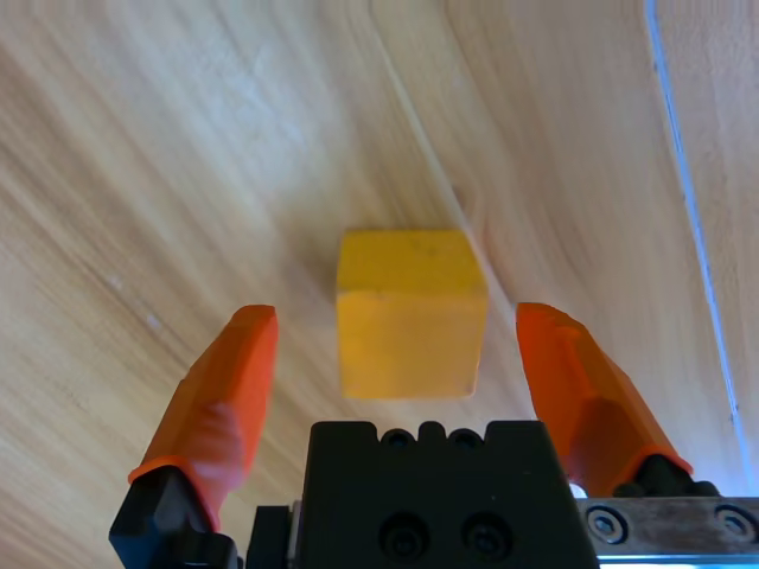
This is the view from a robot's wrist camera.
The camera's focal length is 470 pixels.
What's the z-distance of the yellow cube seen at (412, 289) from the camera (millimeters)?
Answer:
I'd say 122 mm.
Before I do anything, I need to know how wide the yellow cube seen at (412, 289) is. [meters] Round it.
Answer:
About 0.04 m.
